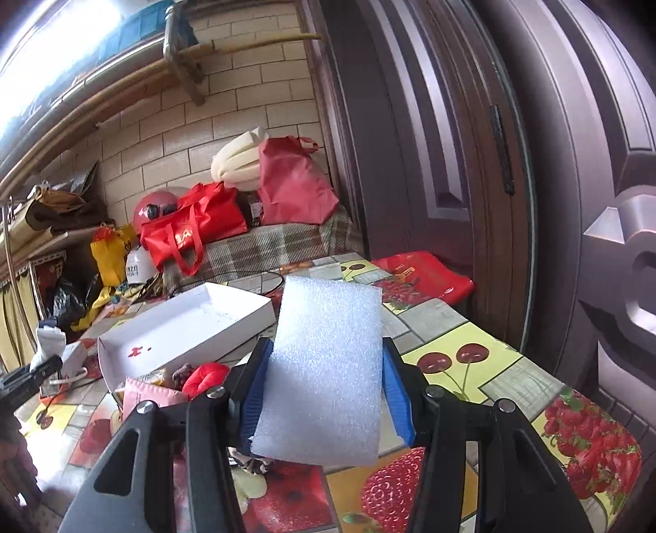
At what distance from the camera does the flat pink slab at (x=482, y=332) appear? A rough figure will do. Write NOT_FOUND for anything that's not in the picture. NOT_FOUND
Where in the image do you see a white foam slab, and how far from the camera (in inches)? Write NOT_FOUND for anything that's not in the picture. (x=328, y=369), 4 in
Estimate the distance between the camera and the surface at (x=151, y=94). A rough figure will do. approx. 32 in
